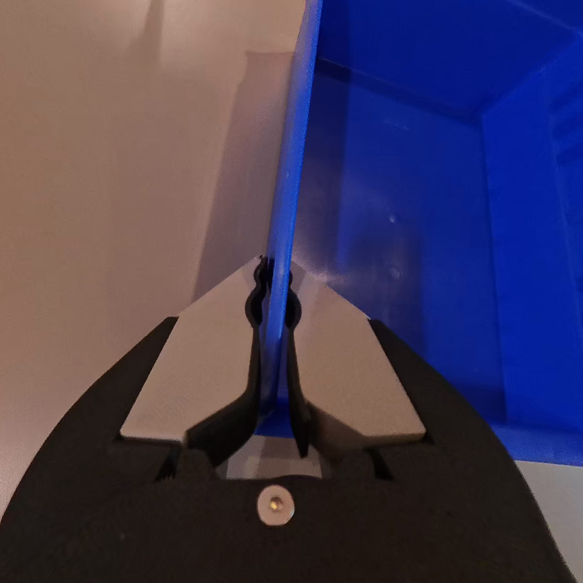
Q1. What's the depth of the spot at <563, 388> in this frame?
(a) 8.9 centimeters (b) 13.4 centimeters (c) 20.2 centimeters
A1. c

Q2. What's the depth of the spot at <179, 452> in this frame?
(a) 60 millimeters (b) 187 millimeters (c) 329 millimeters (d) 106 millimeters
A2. a

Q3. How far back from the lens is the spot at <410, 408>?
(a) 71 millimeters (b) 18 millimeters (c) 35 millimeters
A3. a

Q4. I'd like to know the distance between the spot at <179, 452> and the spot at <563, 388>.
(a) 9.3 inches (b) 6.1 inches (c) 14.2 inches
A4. a

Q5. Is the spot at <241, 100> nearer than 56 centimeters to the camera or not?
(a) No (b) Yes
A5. b

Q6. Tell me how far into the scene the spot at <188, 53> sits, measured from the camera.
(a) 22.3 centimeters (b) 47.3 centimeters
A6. a

